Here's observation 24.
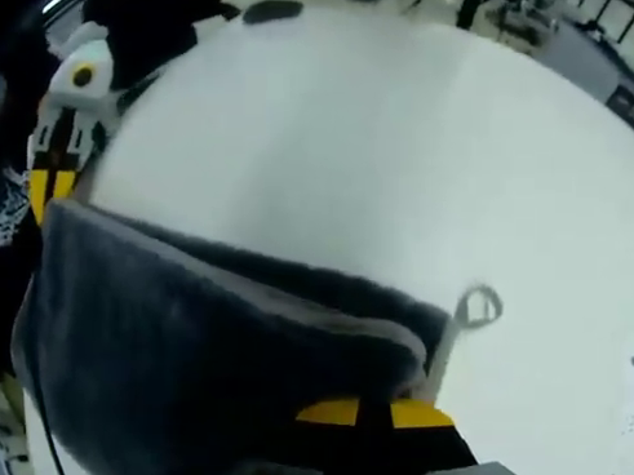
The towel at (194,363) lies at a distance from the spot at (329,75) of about 10.3 inches.
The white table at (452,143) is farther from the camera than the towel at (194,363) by 2.6 inches.
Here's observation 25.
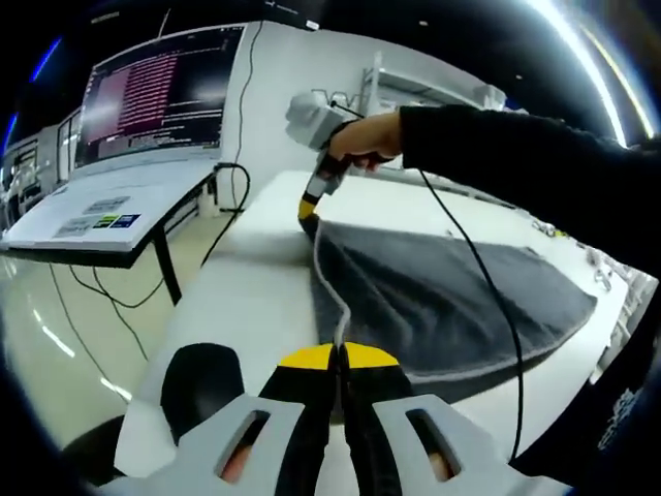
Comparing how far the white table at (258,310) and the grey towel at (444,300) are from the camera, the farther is the grey towel.
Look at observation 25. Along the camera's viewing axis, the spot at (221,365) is 4.8 inches out.
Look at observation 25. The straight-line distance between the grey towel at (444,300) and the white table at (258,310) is 8.6 inches.
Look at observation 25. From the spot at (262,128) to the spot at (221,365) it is 108.4 inches.
